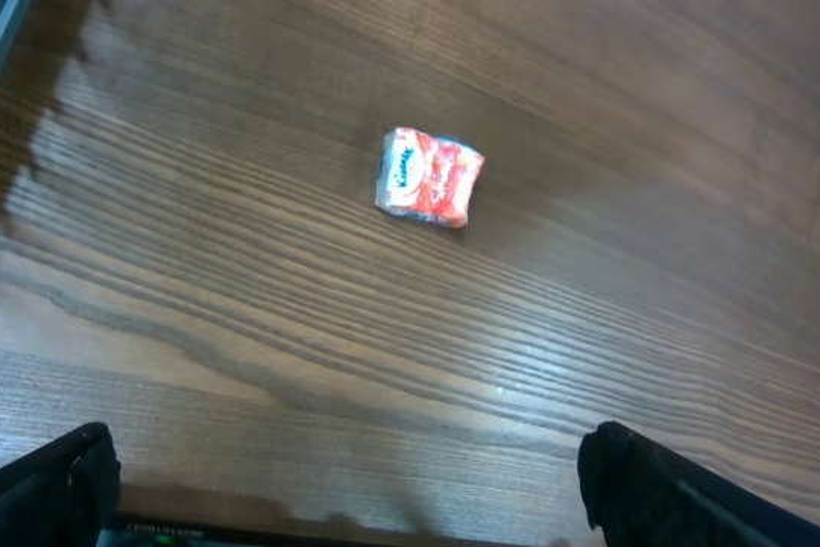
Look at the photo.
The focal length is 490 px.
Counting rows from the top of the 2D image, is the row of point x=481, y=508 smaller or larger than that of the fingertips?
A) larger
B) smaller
A
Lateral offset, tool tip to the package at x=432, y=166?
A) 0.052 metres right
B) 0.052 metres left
A
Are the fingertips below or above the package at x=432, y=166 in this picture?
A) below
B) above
A
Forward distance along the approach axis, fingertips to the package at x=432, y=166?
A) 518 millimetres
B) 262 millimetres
B
